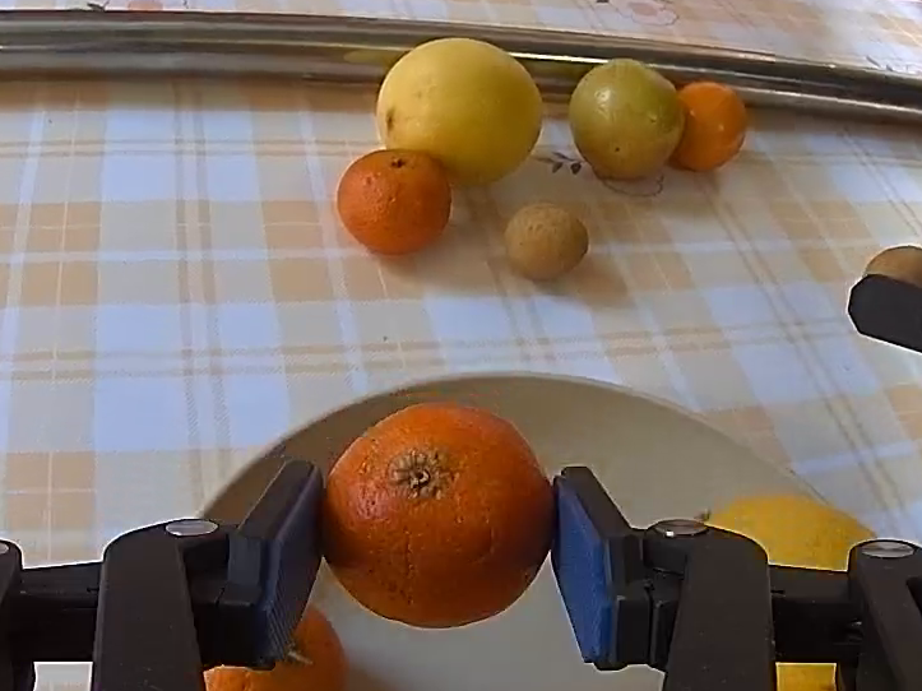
<question>If a cursor moved straight across the picture from right to left, would it pass the mandarin seen at (395,202) before the small brown round fruit seen at (546,242)?</question>
<answer>no</answer>
<question>Scanning the image left to right, which of the small brown round fruit seen at (546,242) or the yellow fruit seen at (788,533) would the arm reach last?</question>
<answer>the yellow fruit</answer>
<question>If fog creeps into the image from the bottom edge, which of the small brown round fruit seen at (546,242) or the yellow fruit seen at (788,533) is swallowed first?</question>
<answer>the yellow fruit</answer>
<question>In a copy of this image mirrored top-to-bottom, is the yellow fruit seen at (788,533) to the left or right of the large orange seen at (438,514)?</question>
<answer>right</answer>
